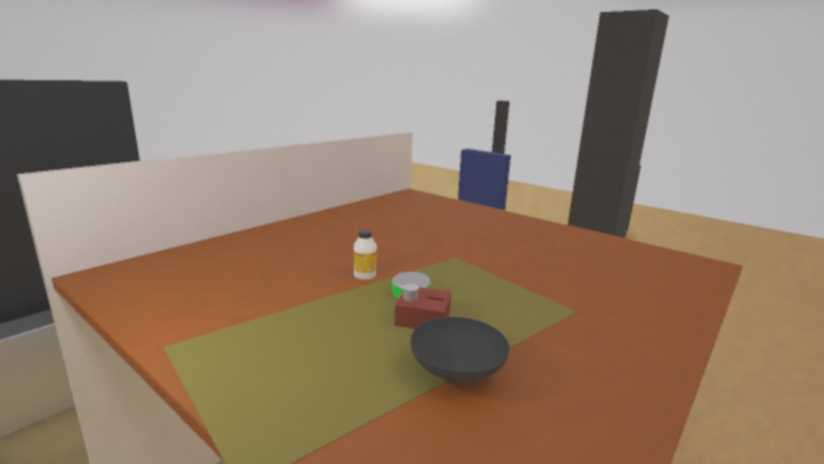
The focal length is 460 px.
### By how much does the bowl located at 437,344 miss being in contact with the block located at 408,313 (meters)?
0.024

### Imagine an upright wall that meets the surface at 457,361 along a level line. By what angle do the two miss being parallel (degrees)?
90

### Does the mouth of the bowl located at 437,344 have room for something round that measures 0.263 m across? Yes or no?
no

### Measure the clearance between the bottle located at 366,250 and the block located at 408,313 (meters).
0.150

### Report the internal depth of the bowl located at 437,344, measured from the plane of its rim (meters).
0.045

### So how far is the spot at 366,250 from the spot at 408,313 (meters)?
0.238

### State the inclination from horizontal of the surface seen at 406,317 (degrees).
90

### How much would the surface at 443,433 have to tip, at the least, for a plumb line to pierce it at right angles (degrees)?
0

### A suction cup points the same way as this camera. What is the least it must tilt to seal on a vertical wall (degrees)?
19

